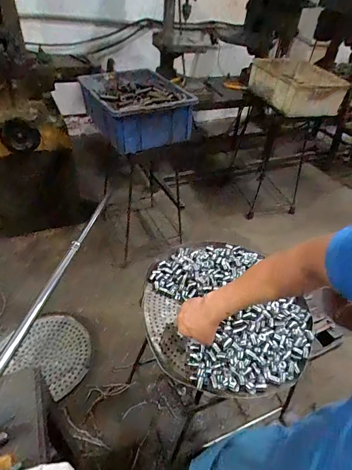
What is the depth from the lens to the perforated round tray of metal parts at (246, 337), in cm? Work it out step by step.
Edges: (144, 321), (313, 321)
Actual size parallel to the image plane ≈ 38.6 cm
Size in pixels = 313 − 144 = 169 px
Focal length ≈ 300 px
Depth = focal length × actual size ÷ size in pixels = 300 × 38.6 ÷ 169 = 68.5 cm
